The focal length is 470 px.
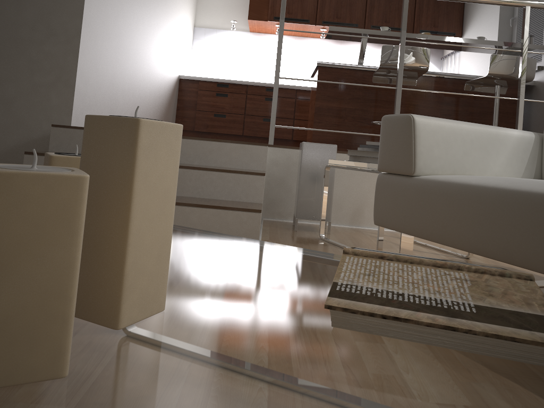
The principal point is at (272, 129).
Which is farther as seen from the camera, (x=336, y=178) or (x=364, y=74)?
(x=364, y=74)

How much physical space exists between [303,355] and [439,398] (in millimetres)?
106

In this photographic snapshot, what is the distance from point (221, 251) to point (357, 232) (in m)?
2.02

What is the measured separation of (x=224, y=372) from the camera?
1.12 feet

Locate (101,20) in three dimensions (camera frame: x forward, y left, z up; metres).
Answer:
(3.15, 1.15, 0.74)

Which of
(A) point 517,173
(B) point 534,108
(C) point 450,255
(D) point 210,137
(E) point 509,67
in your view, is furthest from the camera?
(D) point 210,137

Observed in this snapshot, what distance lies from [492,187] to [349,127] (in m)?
2.90

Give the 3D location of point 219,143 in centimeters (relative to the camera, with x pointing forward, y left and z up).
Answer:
(257, 29, -8)

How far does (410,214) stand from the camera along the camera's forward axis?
146 cm

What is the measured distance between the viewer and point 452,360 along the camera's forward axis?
40cm

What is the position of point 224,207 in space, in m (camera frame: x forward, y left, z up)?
(2.06, 0.21, -0.35)

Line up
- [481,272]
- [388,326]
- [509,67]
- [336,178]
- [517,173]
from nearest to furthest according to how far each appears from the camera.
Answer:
1. [388,326]
2. [481,272]
3. [517,173]
4. [336,178]
5. [509,67]

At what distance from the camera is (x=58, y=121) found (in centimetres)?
282

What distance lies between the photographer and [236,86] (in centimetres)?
582

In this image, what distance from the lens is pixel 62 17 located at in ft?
9.36

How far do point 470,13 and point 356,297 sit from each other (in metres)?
5.96

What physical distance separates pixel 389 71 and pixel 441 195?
249 cm

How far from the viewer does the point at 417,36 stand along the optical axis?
13.0 feet

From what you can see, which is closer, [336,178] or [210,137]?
[336,178]

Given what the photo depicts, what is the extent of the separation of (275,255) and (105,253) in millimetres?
373

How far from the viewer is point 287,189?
2.81 m

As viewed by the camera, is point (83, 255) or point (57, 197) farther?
point (83, 255)

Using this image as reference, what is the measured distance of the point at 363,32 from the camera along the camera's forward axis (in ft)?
13.0
